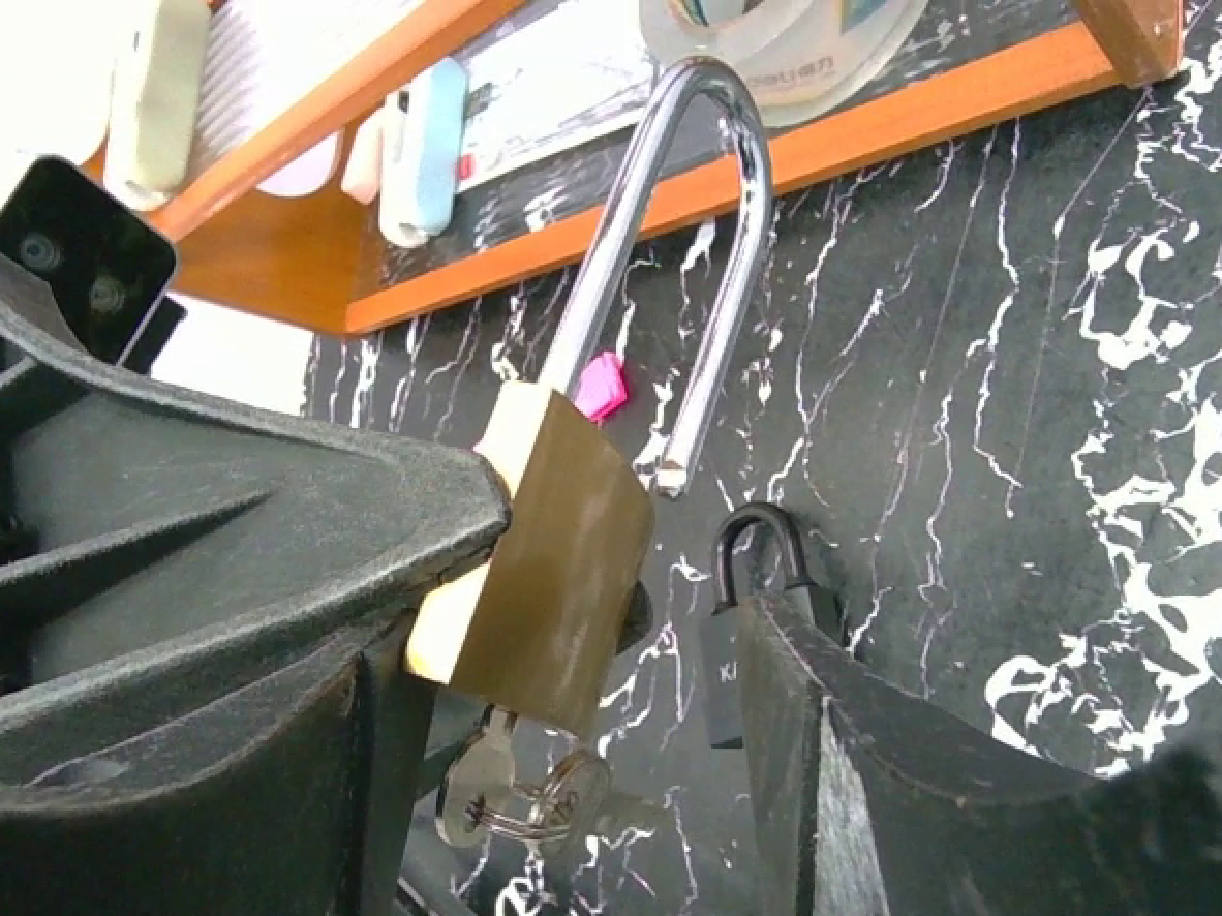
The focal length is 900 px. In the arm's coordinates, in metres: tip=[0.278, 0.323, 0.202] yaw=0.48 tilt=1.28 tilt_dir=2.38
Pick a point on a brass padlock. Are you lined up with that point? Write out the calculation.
Brass padlock: at (515, 629)
Where the gripper would land if lowered vertically: (582, 611)
Error right in the picture ≈ 0.007 m, after correcting for the viewing angle (in raw pixels, the point is left of the landing spot)
Error up in the picture ≈ -0.006 m
Picture right, in the arm's axes = (cos(yaw), sin(yaw)) = (cos(0.48), sin(0.48)) = (0.887, 0.462)
Picture up, in the arm's axes = (-sin(yaw), cos(yaw)) = (-0.462, 0.887)
Move = error right × picture right + error up × picture up = 0.007 × (0.887, 0.462) + (-0.006) × (-0.462, 0.887) = (0.009, -0.002) m
Goal = tip + move = (0.278, 0.323) + (0.009, -0.002) = (0.287, 0.321) m
Length of the move = √(0.009² + (-0.002)²) = 0.009 m
Lined up (within 0.02 m)? 0.009 < 0.02, so yes
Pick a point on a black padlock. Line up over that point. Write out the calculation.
Black padlock: at (741, 526)
Where the gripper would land if lowered vertically: (582, 611)
Error right in the picture ≈ -0.102 m, after correcting for the viewing angle (in raw pixels, the point is right of the landing spot)
Error up in the picture ≈ 0.061 m
Picture right, in the arm's axes = (cos(yaw), sin(yaw)) = (cos(0.48), sin(0.48)) = (0.887, 0.462)
Picture up, in the arm's axes = (-sin(yaw), cos(yaw)) = (-0.462, 0.887)
Move = error right × picture right + error up × picture up = -0.102 × (0.887, 0.462) + 0.061 × (-0.462, 0.887) = (-0.119, 0.007) m
Goal = tip + move = (0.278, 0.323) + (-0.119, 0.007) = (0.159, 0.330) m
Length of the move = √((-0.119)² + 0.007²) = 0.119 m
Lined up already (within 0.02 m)? 0.119 ≥ 0.02, so no
